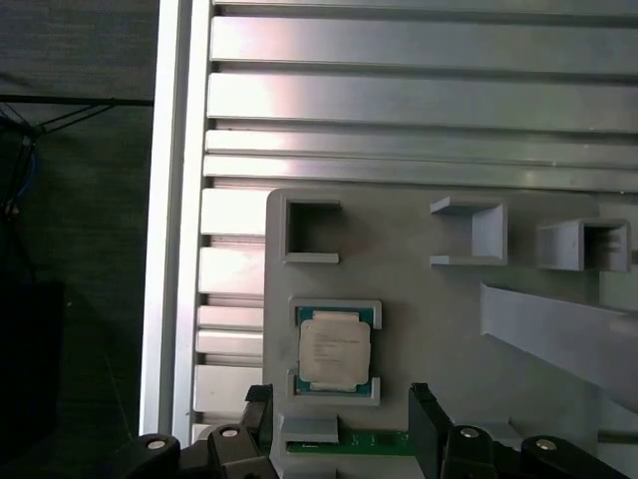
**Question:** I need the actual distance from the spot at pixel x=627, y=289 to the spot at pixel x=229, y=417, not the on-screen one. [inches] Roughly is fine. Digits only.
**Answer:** 11

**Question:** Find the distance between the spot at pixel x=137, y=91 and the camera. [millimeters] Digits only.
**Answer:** 1150

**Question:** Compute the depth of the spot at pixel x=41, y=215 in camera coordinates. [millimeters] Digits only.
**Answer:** 1142

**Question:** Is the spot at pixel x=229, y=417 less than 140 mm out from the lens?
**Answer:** No

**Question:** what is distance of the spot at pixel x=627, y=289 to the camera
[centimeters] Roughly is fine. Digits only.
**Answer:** 26

